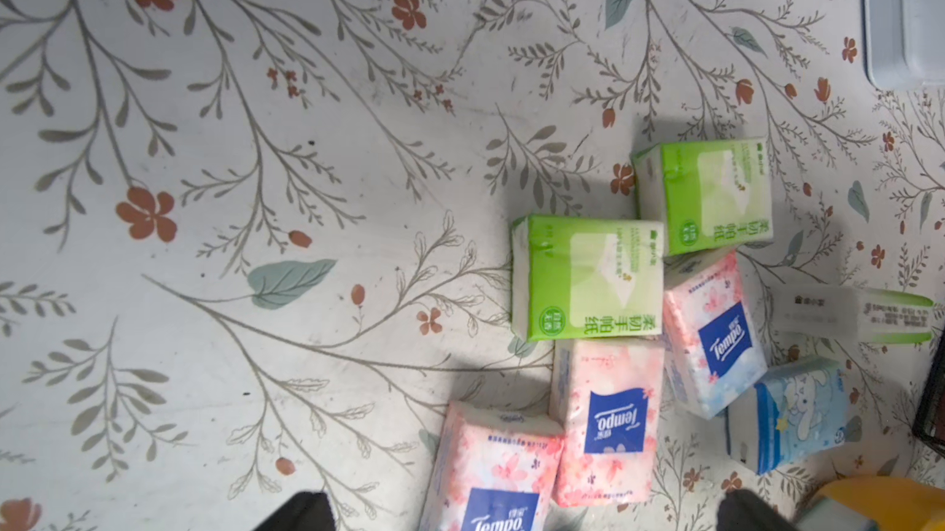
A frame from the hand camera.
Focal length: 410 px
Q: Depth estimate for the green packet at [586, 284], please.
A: That's 7 inches.
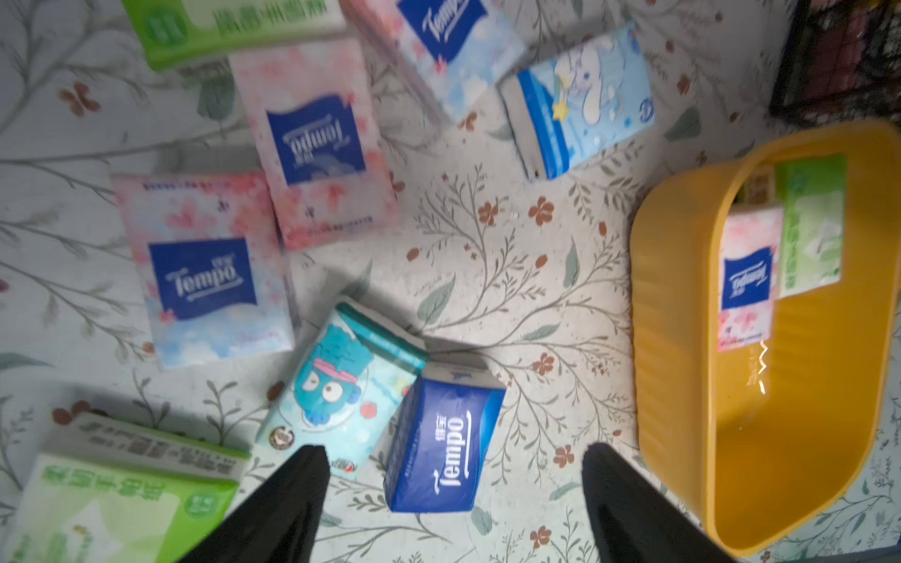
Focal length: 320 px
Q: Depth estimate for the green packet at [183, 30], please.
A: That's 4 inches.
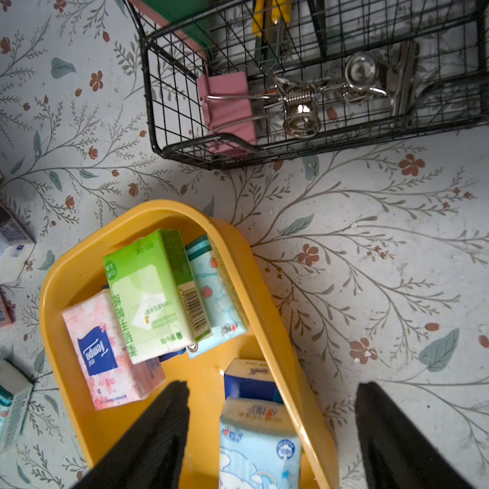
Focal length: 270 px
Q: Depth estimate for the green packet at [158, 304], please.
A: That's 7 inches.
